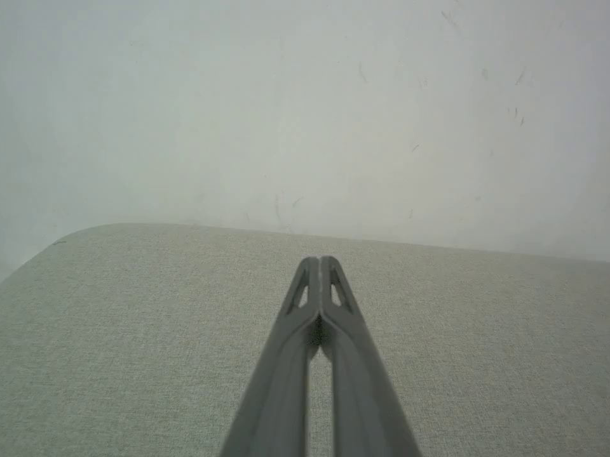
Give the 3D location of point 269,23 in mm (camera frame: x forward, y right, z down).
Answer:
(472, -52, -303)

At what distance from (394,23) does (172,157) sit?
1.394 feet

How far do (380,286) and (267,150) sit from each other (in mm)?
329

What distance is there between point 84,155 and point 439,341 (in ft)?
2.091

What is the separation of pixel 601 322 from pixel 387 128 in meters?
0.409

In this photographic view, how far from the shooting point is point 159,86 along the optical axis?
0.520m

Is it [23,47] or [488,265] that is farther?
[23,47]

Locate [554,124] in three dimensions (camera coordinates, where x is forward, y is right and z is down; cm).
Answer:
(52.2, 44.8, -19.0)

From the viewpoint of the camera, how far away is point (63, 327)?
0.932 ft

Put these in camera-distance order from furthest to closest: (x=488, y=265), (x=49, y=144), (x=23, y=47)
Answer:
(x=49, y=144), (x=23, y=47), (x=488, y=265)

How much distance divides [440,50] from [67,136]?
2.083ft

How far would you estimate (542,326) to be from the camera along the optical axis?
12.10 inches

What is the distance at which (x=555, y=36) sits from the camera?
0.460 m

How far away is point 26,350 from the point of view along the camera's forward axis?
262mm

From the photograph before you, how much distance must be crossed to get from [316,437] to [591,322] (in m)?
0.346

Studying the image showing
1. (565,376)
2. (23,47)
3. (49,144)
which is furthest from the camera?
(49,144)

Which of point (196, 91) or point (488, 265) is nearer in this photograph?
point (488, 265)

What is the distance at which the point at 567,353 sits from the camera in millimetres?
275

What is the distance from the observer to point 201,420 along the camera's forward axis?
0.212 m

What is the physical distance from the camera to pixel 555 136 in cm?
53.1

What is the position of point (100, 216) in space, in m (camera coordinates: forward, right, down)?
(0.635, -0.397, -0.022)

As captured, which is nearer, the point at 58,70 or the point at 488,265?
the point at 488,265

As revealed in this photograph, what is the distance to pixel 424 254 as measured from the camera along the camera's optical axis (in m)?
0.446
